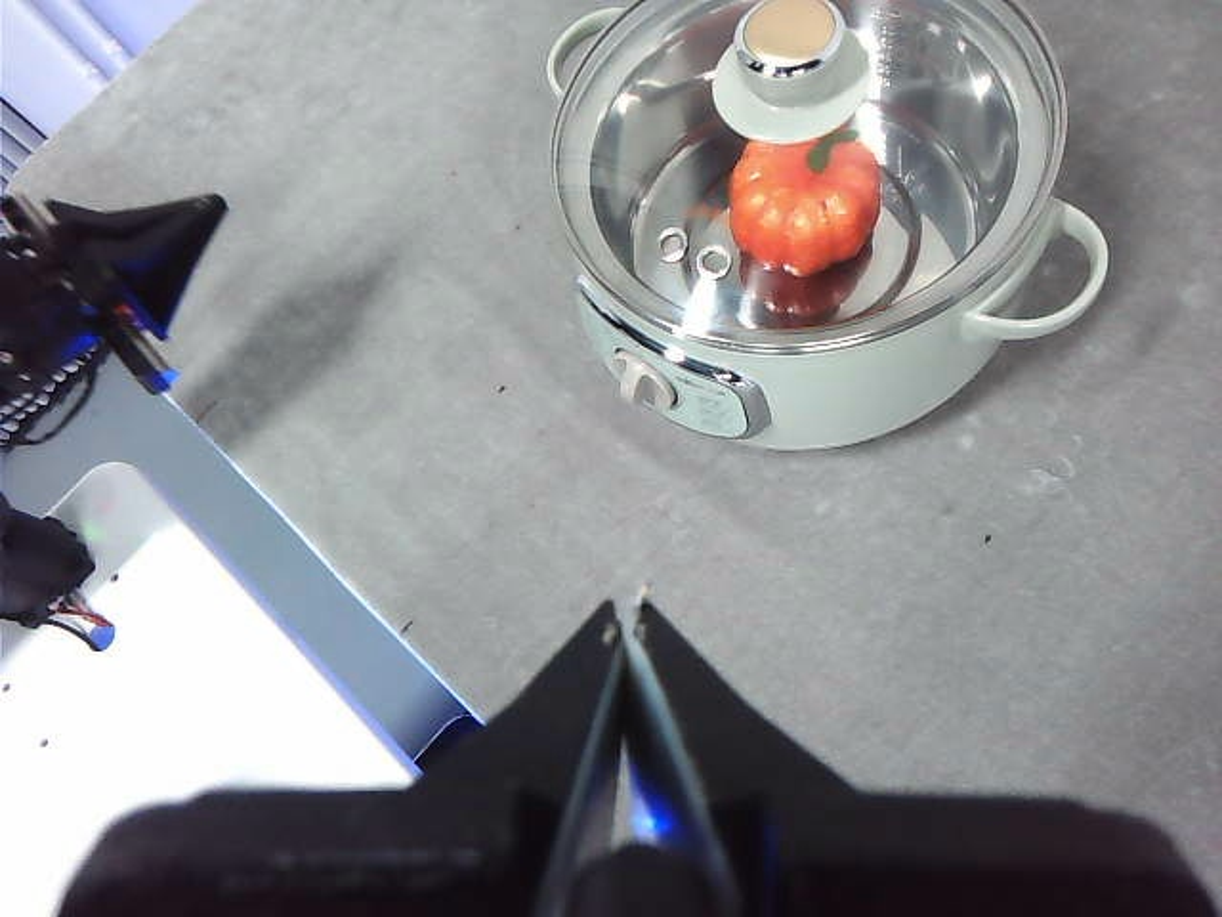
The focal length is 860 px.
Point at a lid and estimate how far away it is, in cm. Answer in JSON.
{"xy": [631, 172], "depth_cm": 48.8}
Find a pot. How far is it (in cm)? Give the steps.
Location: (821, 383)
Edges: (568, 235), (1071, 204)
Size in pixels = sqrt((1071 - 568)^2 + (235 - 204)^2) = 504 px
True size ≈ 22.9 cm
Depth = focal length * true size / size in pixels = 860 * 22.9 / 504 = 39.1 cm
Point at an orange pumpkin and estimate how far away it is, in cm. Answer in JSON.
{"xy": [806, 209], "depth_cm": 43.0}
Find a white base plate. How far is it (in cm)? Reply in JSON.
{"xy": [174, 669], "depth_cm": 51.7}
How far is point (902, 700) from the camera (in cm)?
44.0
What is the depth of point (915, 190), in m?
0.499
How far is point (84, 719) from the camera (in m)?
0.517
